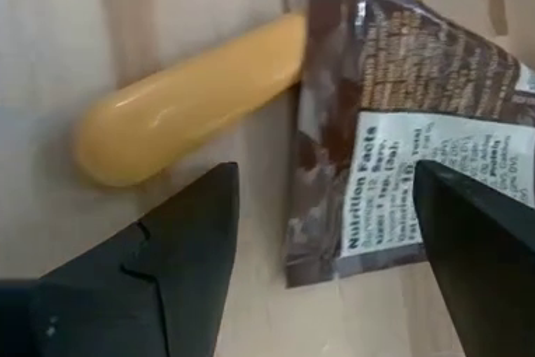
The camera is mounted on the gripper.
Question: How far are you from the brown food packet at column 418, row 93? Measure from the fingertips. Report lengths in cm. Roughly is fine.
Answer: 4 cm

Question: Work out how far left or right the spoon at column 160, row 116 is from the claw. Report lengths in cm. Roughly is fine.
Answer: Left by 4 cm

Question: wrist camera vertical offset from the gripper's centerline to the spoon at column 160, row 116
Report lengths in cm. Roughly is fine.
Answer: Up by 2 cm

